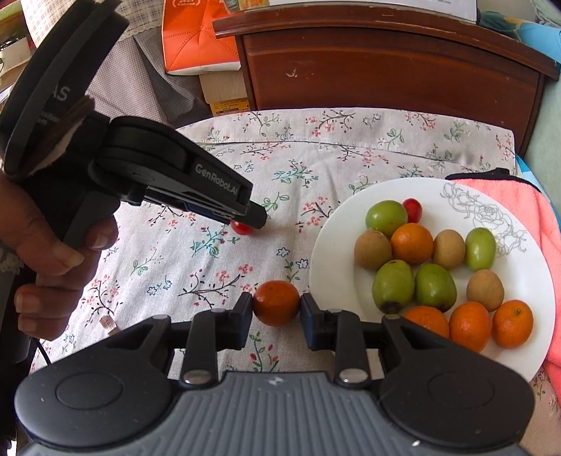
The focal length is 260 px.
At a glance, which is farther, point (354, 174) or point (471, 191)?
point (354, 174)

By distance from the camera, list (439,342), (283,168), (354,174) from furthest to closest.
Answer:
(283,168), (354,174), (439,342)

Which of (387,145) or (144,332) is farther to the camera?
(387,145)

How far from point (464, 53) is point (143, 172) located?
0.37 metres

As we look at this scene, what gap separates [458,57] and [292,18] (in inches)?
8.30

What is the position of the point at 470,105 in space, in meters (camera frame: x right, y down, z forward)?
(0.261, -0.169, 0.266)

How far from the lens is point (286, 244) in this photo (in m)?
0.21

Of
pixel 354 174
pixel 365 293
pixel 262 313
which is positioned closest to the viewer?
pixel 262 313

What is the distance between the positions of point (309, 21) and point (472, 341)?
339 mm

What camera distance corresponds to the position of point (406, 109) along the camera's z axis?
0.30 meters

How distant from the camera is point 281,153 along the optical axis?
1.040ft

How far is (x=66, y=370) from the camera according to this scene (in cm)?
4.3

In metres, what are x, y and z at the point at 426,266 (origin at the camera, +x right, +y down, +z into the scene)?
(0.094, 0.024, 0.151)

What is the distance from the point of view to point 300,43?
0.911 ft

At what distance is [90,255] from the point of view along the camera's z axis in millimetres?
111

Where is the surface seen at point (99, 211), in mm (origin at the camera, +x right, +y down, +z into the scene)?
(-89, -9, 109)

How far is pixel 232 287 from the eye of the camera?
0.19 metres

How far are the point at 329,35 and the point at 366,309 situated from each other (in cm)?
30.6

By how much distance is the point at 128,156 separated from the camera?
0.283 ft

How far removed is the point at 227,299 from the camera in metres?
0.19

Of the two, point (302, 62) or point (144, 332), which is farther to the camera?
point (302, 62)

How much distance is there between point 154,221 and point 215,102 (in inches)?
14.30

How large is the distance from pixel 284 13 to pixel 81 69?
0.27 m
